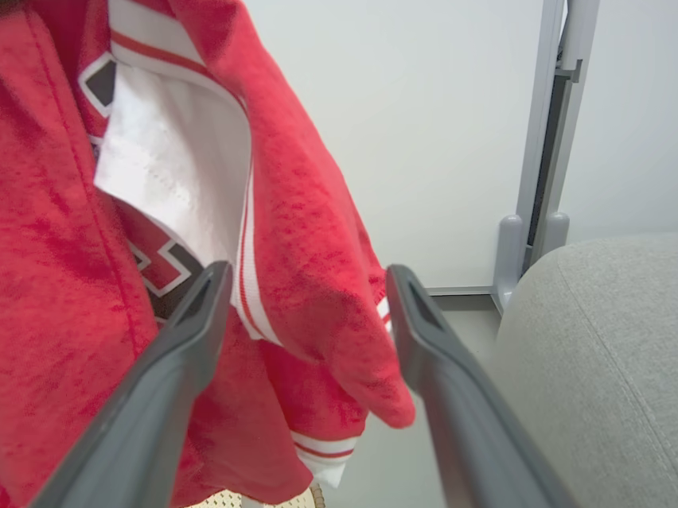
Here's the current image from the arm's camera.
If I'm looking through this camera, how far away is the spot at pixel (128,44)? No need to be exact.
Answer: 11 cm.
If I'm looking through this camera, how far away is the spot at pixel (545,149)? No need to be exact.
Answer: 69 cm.
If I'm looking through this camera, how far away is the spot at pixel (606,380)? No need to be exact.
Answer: 31 cm.
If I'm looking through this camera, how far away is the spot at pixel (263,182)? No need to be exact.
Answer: 11 cm.
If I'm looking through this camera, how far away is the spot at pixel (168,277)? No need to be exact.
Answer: 14 cm.
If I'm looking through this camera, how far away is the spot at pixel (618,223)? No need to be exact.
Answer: 74 cm.
